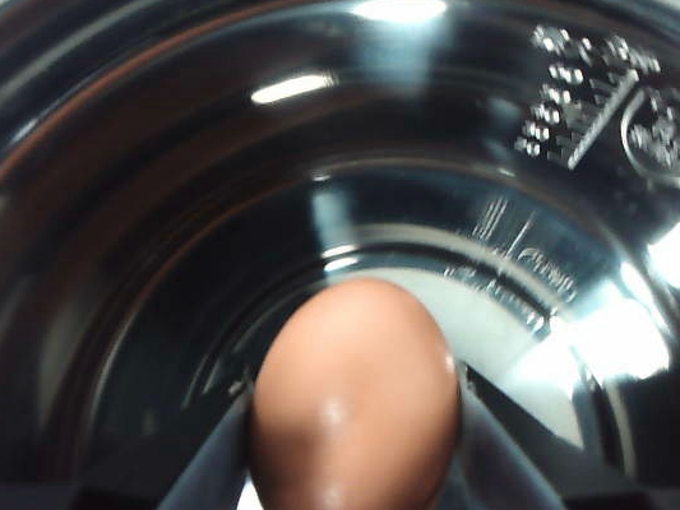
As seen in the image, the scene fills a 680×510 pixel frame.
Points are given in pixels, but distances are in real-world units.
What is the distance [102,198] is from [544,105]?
0.376 feet

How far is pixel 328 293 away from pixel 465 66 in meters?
0.071

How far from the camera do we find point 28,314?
5.45 inches

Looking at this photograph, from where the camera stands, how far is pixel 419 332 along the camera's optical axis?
4.43 inches

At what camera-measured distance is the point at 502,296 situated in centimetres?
19.5

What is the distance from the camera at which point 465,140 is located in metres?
0.166

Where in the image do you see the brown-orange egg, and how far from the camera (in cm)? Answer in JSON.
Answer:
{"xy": [354, 399], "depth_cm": 9.9}

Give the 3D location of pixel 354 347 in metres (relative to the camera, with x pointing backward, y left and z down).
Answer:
(-0.106, -0.003, 0.017)

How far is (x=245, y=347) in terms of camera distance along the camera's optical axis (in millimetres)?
189

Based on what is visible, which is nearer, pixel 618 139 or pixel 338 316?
pixel 338 316

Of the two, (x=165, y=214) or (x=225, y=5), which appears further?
(x=165, y=214)

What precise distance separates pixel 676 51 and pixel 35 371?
16.5 cm

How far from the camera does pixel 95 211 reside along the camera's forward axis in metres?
0.146

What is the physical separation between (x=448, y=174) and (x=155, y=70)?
0.088 m

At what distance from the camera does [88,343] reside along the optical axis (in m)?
0.155

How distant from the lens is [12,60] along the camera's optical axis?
0.410 feet

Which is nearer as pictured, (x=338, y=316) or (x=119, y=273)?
(x=338, y=316)

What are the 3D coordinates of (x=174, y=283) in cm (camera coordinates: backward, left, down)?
(-17.2, 4.9, 0.9)
